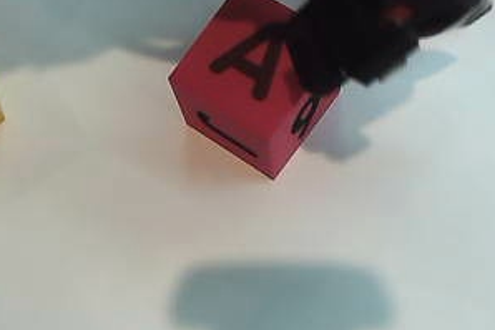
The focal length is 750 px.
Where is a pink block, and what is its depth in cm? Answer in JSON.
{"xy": [241, 97], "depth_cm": 29.6}
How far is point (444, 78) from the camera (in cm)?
33.4
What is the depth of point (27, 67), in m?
0.376
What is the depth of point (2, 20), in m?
0.386
